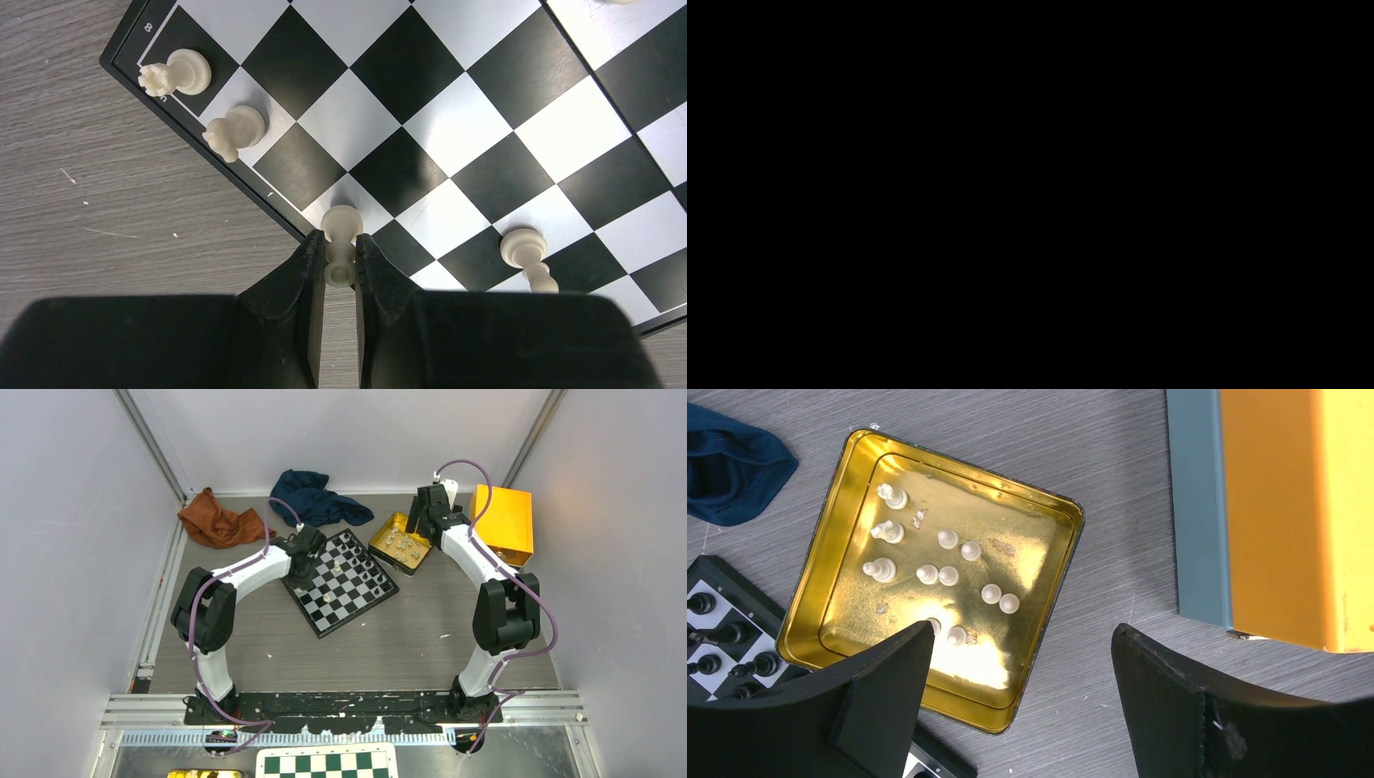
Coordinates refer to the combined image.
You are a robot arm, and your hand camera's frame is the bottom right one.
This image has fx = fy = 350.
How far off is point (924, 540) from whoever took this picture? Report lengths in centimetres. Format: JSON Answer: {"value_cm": 28}
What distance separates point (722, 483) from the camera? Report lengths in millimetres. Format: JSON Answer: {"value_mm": 273}
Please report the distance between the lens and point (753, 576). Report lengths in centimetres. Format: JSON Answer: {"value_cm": 29}
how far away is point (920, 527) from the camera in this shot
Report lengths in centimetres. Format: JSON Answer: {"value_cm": 28}
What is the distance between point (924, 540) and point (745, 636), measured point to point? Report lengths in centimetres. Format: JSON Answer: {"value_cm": 16}
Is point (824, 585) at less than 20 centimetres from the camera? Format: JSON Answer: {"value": false}
